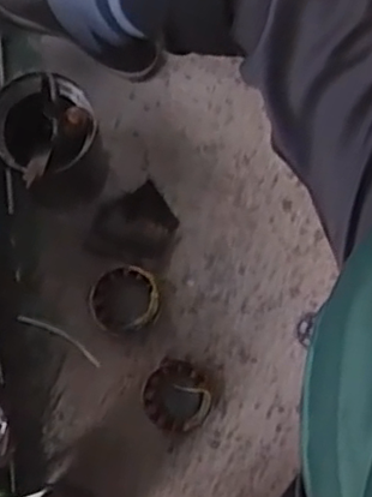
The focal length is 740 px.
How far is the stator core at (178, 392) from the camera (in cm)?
90.9
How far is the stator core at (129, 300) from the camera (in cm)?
91.7
